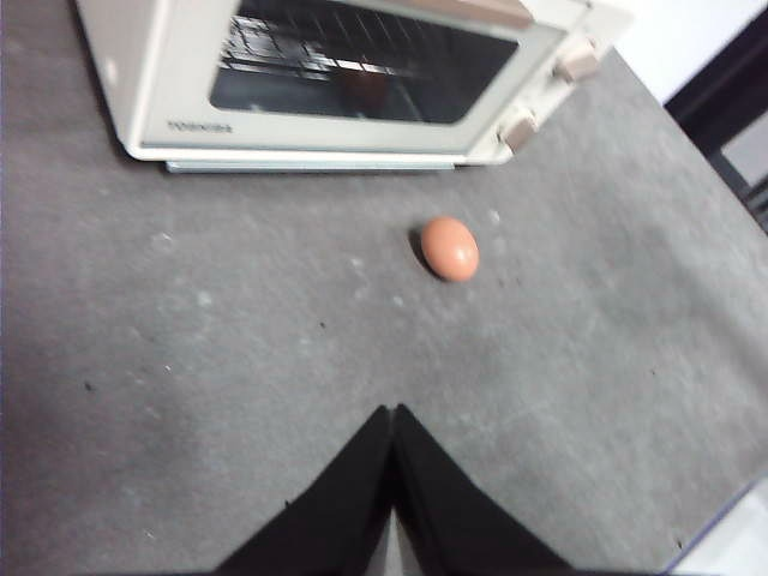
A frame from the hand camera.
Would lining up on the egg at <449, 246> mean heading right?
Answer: Yes.
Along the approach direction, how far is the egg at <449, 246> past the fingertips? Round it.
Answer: Around 33 centimetres.
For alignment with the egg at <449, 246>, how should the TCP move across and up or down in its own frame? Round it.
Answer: Right: 5 centimetres / down: 5 centimetres.
